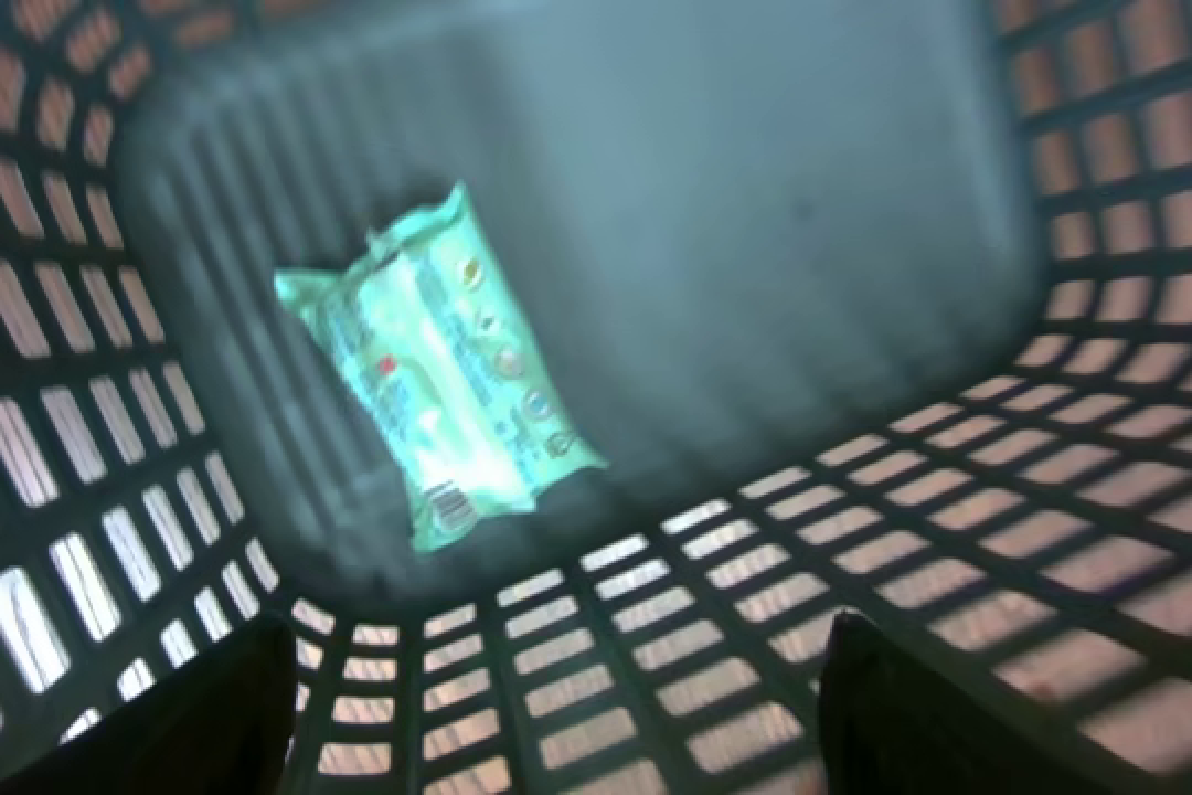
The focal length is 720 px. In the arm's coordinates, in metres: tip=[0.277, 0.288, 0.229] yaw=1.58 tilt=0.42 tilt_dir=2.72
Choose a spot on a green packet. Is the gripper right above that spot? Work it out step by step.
Green packet: pixel (418, 323)
Going straight down, the gripper lands at: (461, 445)
Gap right in the image ≈ -0.017 m
Gap up in the image ≈ 0.049 m
Image right, in the arm's axes = (cos(yaw), sin(yaw)) = (cos(1.58), sin(1.58)) = (-0.009, 1.000)
Image up, in the arm's axes = (-sin(yaw), cos(yaw)) = (-1.000, -0.009)
Move = gap right × image right + gap up × image up = -0.017 × (-0.009, 1.000) + 0.049 × (-1.000, -0.009) = (-0.049, -0.017) m
New position = tip + move = (0.277, 0.288) + (-0.049, -0.017) = (0.228, 0.271) m
Length of the move = √((-0.049)² + (-0.017)²) = 0.052 m
Lined up (within 0.02 m)? 0.052 ≥ 0.02, so no
